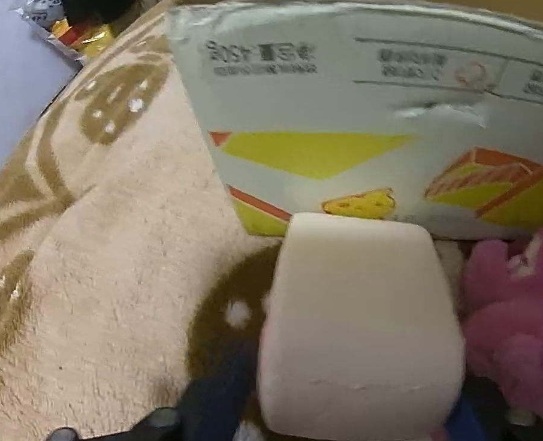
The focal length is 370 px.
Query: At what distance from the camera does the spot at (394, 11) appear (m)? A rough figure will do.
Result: 0.06 m
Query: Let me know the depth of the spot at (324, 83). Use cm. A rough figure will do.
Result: 9 cm
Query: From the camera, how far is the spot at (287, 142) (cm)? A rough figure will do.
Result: 11 cm
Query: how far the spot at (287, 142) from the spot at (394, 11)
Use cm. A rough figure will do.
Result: 5 cm
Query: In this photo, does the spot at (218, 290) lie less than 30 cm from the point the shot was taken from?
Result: Yes
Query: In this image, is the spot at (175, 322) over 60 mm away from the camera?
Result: Yes
